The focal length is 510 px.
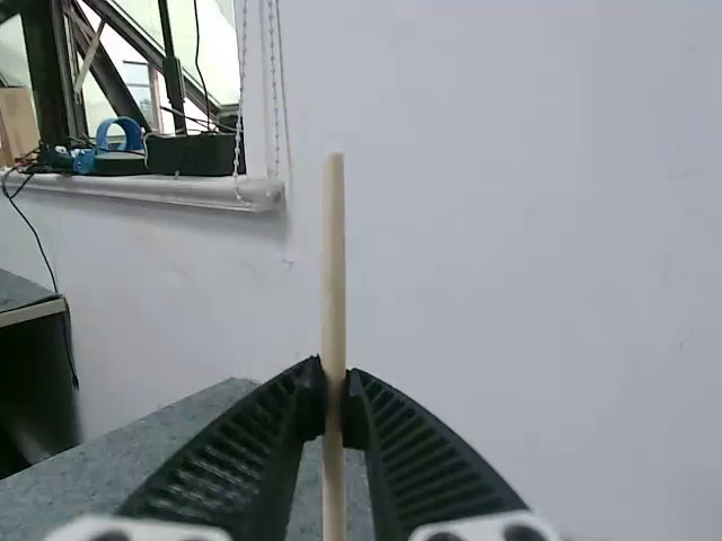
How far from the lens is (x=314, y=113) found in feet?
1.664

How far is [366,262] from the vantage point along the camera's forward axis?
0.503m

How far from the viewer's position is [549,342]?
1.289 feet

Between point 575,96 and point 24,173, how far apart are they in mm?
1052

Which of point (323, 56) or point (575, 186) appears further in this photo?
point (323, 56)

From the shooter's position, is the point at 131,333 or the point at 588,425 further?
the point at 131,333

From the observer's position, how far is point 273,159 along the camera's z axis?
1.832 ft

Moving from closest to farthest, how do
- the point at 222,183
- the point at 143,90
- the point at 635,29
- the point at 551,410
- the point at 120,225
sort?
the point at 635,29, the point at 551,410, the point at 222,183, the point at 120,225, the point at 143,90

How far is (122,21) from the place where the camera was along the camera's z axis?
1.243m

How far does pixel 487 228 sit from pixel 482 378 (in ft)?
0.429

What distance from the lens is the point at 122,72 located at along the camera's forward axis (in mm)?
1278

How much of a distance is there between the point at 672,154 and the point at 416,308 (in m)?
0.236

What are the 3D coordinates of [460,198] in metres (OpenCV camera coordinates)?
(0.086, -0.055, 0.421)

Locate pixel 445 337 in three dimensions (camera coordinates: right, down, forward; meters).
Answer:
(0.079, 0.064, 0.458)

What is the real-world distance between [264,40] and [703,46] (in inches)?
15.50

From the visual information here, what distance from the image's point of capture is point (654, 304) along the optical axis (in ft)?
1.109

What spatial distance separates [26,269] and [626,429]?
119.5cm

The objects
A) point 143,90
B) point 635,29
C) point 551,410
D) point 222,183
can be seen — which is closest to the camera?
point 635,29

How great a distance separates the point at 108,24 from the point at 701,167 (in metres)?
1.338

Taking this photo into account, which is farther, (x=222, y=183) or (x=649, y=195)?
(x=222, y=183)

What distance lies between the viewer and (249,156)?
0.586m

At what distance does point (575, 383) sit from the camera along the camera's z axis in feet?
1.268

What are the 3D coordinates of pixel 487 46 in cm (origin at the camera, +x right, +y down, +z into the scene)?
(9.7, -16.3, 38.1)
